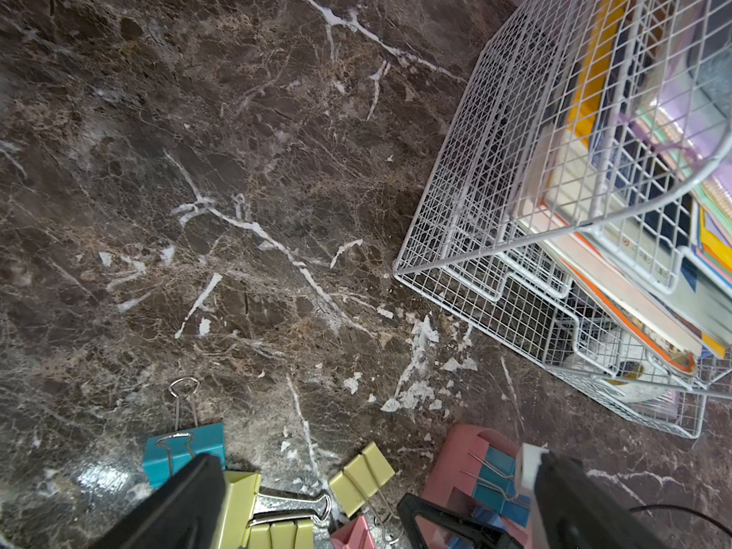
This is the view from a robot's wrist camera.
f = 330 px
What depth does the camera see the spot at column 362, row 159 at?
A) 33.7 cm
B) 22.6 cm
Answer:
A
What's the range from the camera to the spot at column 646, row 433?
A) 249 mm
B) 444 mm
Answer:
B
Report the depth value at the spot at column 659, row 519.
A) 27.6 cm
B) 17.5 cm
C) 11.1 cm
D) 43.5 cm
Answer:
D
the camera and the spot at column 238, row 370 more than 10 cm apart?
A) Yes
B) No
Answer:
A
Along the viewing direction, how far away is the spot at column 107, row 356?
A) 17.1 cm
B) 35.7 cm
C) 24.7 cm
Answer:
C
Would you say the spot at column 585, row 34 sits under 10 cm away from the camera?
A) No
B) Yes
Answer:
A
